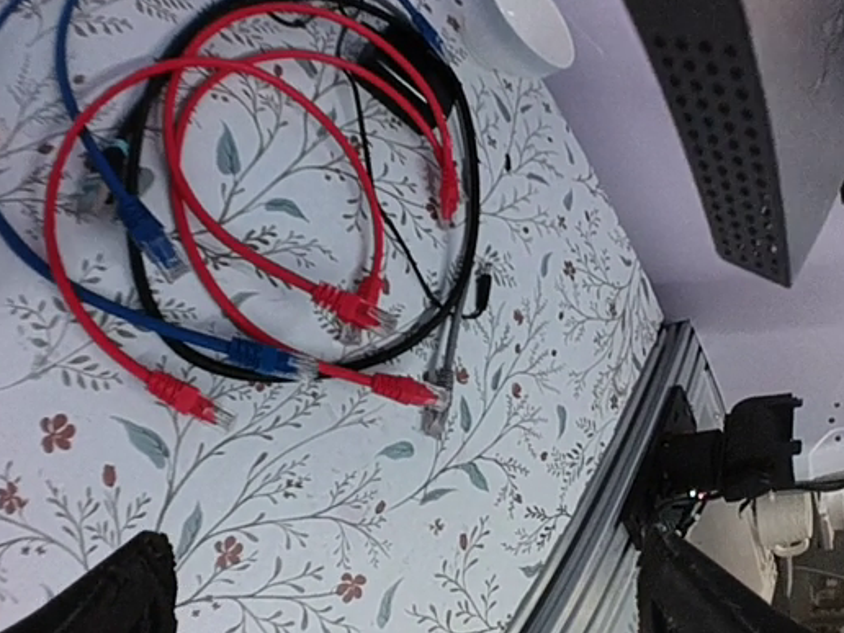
> Of the gripper's right or left sides in the wrist camera view, which one lacks the red plug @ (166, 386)?
[1] right [2] left
[1] right
> Which side edge of the image, left or right, would the red plug reach first if pushed sideways along the shortest route out?
[1] left [2] right
[1] left
